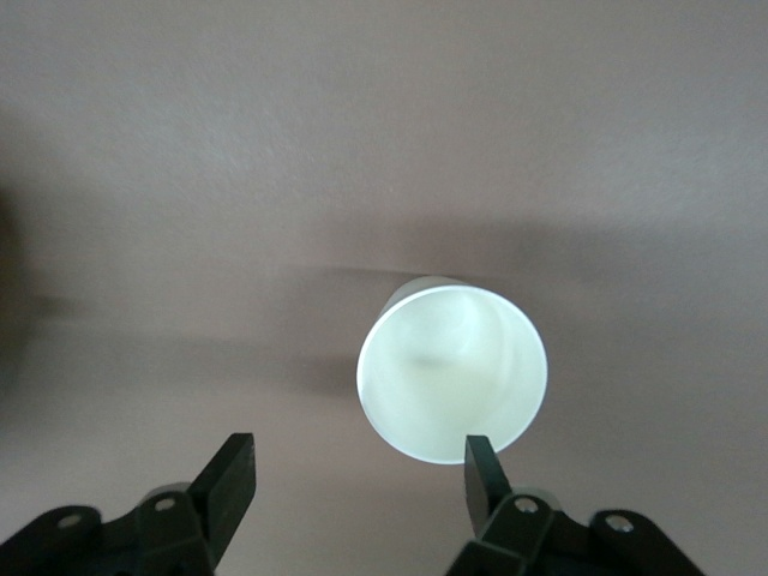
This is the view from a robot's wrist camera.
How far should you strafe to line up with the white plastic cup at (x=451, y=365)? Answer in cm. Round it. 5 cm to the right
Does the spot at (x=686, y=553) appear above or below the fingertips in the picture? Below
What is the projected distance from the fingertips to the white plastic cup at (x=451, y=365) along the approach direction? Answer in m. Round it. Approx. 0.10 m
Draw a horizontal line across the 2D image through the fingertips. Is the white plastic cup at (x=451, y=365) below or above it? Above
